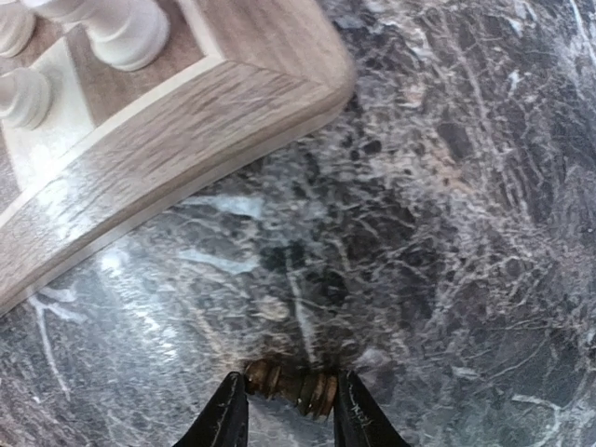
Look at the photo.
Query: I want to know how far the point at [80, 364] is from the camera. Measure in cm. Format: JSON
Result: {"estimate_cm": 9.9}
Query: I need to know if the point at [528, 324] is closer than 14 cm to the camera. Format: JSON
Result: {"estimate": true}
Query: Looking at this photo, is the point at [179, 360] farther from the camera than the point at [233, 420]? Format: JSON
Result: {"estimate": true}
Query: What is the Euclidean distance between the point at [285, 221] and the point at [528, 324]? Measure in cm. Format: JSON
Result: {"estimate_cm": 9.6}
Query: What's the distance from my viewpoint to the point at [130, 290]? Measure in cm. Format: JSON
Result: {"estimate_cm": 9.3}
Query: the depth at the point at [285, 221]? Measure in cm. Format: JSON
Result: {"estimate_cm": 8.8}
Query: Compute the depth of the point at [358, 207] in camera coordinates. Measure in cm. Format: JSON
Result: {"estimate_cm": 8.7}
